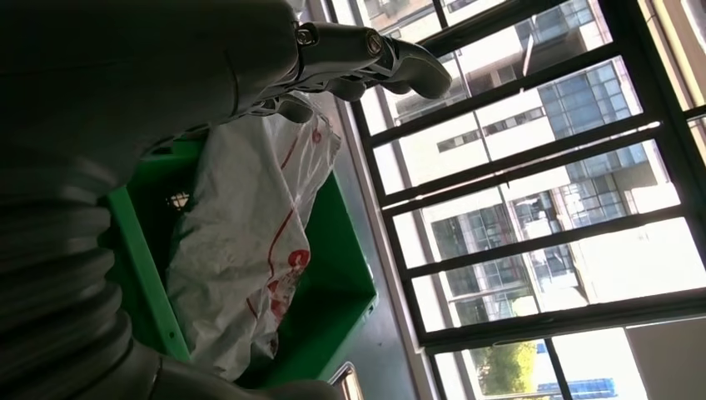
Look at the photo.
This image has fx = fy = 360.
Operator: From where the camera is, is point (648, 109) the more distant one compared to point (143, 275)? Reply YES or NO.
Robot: YES
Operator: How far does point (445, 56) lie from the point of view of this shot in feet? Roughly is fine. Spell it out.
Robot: nine feet
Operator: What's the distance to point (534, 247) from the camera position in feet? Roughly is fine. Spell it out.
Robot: eight feet
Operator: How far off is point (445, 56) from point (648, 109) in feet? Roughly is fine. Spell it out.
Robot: five feet
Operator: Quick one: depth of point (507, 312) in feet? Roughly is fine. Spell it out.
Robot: nine feet
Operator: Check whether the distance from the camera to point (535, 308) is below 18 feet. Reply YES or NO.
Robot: YES
